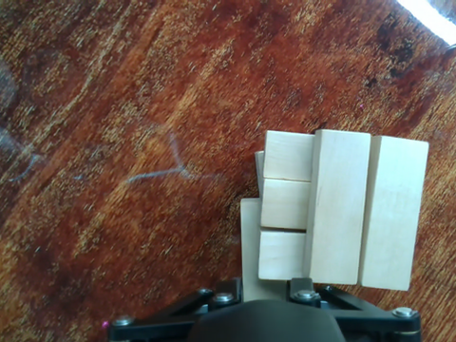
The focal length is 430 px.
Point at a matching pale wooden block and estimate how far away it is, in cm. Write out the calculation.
Location: (398, 155)
Endpoints: (385, 288), (400, 139)
Size in pixels = √((400 − 385)² + (288 − 139)²) = 150 px
Physical size ≈ 7.5 cm
Distance = focal length × physical size ÷ size in pixels = 430 × 7.5 ÷ 150 = 21.5 cm
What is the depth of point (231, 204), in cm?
31.1
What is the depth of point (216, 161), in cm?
30.9
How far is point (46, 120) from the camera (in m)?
0.297
